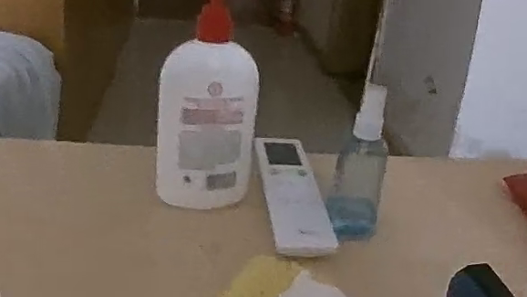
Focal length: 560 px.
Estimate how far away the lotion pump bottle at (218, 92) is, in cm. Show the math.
True size ≈ 8.1 cm
Edge pixels: (157, 89), (258, 94)
Size in pixels = √((258 - 157)² + (94 - 89)²) = 101 px
Depth = focal length × true size / size in pixels = 560 × 8.1 / 101 = 44.9 cm
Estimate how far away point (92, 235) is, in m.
0.432
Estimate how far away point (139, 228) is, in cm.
44.8
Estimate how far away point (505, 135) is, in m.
1.758
